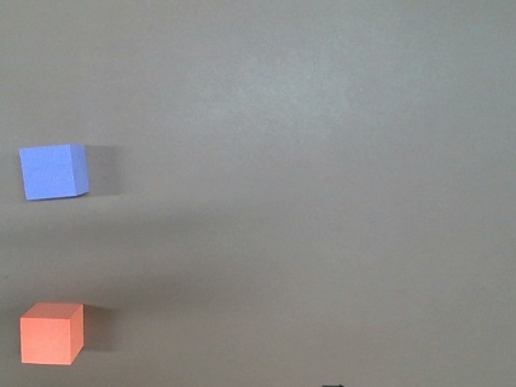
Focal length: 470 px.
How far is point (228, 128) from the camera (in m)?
0.59
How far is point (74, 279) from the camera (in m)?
0.62
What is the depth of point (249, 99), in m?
0.58
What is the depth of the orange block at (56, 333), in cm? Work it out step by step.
Real size ≈ 7.8 cm
Endpoints: (21, 333), (83, 333)
Size in pixels = 83 − 21 = 62 px
Depth = focal length × real size / size in pixels = 470 × 7.8 / 62 = 59.1 cm
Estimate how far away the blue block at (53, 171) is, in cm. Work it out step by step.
Real size ≈ 7.3 cm
Endpoints: (23, 174), (86, 169)
Size in pixels = √((86 − 23)² + (174 − 169)²) = 63 px
Depth = focal length × real size / size in pixels = 470 × 7.3 / 63 = 54.5 cm
